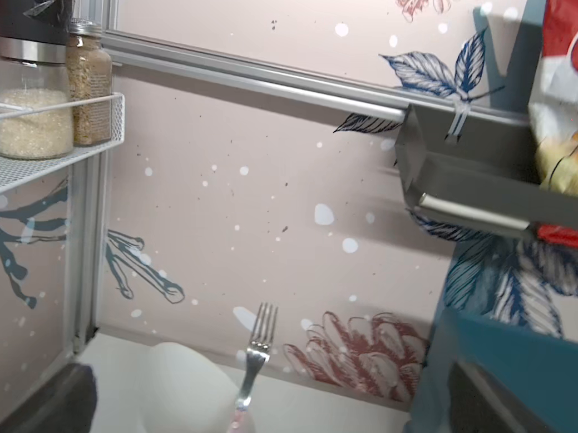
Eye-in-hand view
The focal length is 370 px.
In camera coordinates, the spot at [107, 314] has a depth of 62.3 centimeters.
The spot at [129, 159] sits 53.7 centimeters from the camera.
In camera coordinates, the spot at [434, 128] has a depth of 42.8 centimeters.
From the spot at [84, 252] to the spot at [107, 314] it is 11.3 centimeters.
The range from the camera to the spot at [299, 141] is 51.5 centimeters.
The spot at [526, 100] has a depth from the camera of 48.2 centimeters.
